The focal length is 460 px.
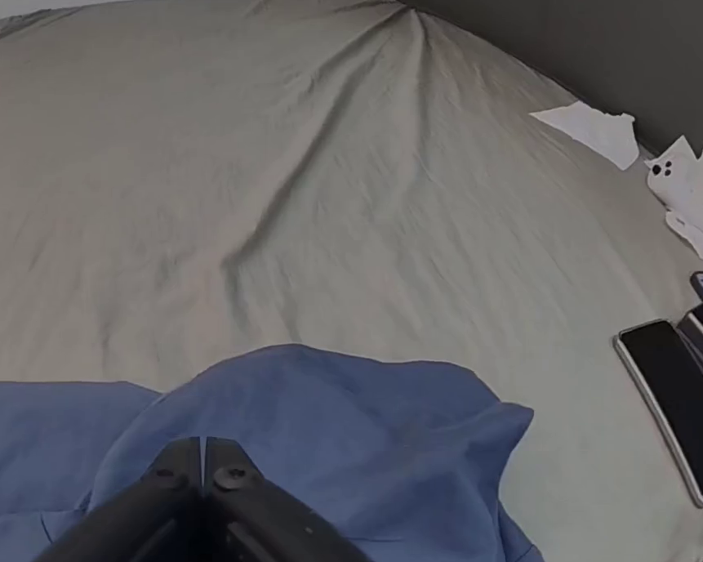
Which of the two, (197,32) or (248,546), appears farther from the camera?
(197,32)

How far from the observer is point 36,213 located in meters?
0.358

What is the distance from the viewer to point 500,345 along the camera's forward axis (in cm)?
33.7

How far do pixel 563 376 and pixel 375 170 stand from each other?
27.1 centimetres

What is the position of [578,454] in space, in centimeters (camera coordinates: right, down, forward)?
(15.7, 11.3, 28.1)

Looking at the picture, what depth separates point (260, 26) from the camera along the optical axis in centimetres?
85.3

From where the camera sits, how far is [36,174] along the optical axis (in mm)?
402

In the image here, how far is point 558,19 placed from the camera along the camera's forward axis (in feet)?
2.316

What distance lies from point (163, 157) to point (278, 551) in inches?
18.22

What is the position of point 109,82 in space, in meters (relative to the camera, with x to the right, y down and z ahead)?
(-0.354, -0.304, 0.589)

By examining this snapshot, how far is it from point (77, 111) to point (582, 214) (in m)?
0.637

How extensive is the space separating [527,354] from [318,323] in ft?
0.513

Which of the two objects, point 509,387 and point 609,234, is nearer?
point 509,387

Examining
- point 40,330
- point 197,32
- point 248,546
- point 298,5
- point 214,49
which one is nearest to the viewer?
point 248,546

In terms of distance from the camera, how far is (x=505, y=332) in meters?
0.346

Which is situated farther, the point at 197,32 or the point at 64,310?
the point at 197,32

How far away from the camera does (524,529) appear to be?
0.798ft

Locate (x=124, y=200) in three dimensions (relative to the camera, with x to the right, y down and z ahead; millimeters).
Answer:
(-210, -75, 391)

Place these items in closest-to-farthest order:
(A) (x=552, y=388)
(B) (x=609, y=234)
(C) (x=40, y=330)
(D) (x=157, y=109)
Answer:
1. (C) (x=40, y=330)
2. (A) (x=552, y=388)
3. (B) (x=609, y=234)
4. (D) (x=157, y=109)

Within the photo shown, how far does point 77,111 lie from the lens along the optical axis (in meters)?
0.516

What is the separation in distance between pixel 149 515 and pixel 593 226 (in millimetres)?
498

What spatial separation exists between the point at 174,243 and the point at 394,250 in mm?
184

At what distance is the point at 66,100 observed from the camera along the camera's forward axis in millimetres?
541
